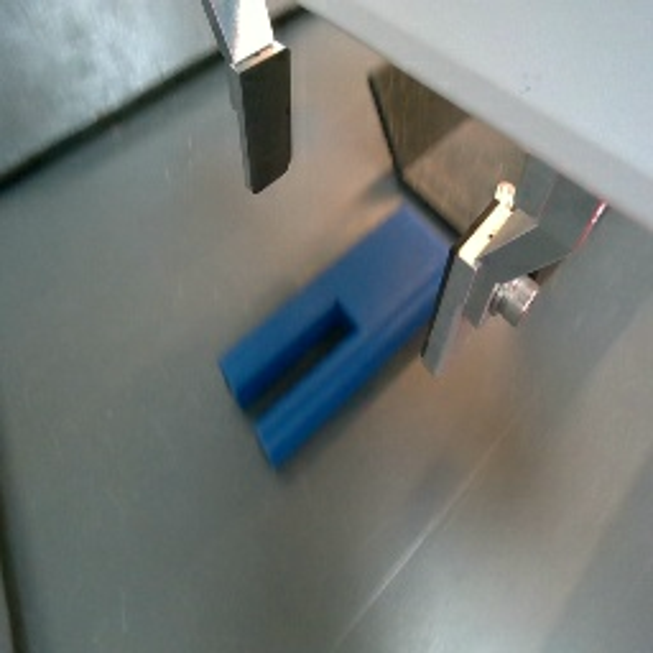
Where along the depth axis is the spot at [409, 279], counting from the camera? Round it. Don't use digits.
Seventeen centimetres.
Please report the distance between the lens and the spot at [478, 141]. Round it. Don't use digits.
Twenty-one centimetres.
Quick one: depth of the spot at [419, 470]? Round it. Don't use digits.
Fifteen centimetres.
